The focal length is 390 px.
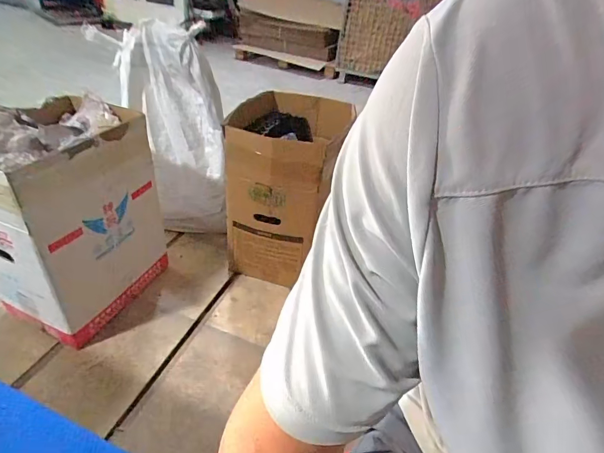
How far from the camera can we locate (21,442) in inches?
11.30

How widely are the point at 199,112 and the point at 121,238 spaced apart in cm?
57.1

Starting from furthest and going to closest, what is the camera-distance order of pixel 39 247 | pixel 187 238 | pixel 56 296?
pixel 187 238 > pixel 56 296 > pixel 39 247

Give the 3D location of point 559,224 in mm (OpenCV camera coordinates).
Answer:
(106, -1, 164)

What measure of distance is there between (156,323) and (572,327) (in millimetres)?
1103

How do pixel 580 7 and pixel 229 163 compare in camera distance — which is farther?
pixel 229 163

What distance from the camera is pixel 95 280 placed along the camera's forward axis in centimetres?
100.9

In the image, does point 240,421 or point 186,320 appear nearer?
point 240,421

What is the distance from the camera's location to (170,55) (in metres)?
1.28

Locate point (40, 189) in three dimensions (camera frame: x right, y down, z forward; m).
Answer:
(-0.535, -0.075, 0.772)

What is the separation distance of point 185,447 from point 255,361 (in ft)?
0.90

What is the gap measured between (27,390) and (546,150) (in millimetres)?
1124

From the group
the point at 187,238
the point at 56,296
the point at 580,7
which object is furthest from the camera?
the point at 187,238

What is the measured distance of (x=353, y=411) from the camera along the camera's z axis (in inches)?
8.52

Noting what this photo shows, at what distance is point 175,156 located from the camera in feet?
4.57

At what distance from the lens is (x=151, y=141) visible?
132.4cm

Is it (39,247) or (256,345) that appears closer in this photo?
(39,247)

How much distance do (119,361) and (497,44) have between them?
112.4 centimetres

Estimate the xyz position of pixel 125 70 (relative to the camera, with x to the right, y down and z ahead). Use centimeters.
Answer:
(-59.1, -52.0, 127.1)

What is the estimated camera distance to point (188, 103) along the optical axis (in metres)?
1.37

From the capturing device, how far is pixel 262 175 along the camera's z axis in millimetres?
1082

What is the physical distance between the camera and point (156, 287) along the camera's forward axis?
1.22 meters

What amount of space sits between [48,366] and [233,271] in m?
0.60
